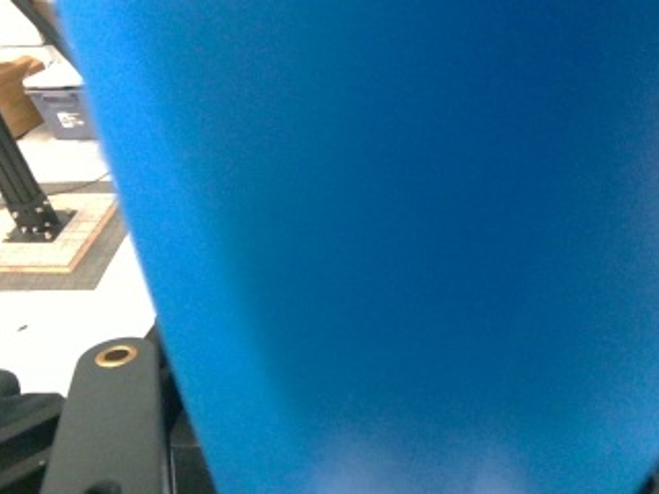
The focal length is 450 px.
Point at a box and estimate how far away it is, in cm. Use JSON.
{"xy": [54, 87], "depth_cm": 229.1}
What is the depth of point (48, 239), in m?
1.614
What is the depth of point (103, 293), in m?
1.389
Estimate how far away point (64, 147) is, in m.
2.304
